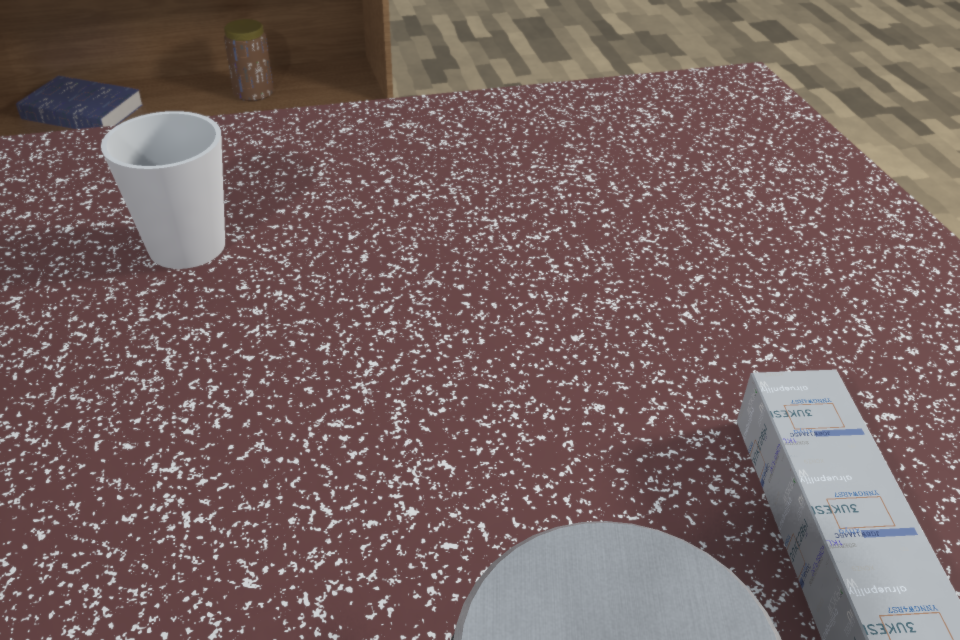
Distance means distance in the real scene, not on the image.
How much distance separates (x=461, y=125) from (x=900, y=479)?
41.2cm

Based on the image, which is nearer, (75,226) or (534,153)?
(75,226)

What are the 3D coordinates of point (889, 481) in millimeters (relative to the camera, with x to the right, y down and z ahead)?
(178, 70, 395)

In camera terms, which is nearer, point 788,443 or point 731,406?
point 788,443

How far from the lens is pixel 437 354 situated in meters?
0.505

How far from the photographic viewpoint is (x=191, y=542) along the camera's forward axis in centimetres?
40.8

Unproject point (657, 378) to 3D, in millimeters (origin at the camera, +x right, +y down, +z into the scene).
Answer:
(97, 32, 494)

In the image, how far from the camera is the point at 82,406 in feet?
1.543

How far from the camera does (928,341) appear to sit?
52.1cm

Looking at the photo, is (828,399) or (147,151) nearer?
(828,399)

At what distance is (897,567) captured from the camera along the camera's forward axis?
1.185 feet

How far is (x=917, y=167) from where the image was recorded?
2.189 m

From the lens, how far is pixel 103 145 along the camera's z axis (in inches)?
20.51

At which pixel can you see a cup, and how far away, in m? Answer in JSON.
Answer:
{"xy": [175, 191], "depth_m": 0.518}

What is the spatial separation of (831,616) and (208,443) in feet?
0.972

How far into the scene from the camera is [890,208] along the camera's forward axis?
62.6cm

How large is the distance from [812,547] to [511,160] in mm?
374
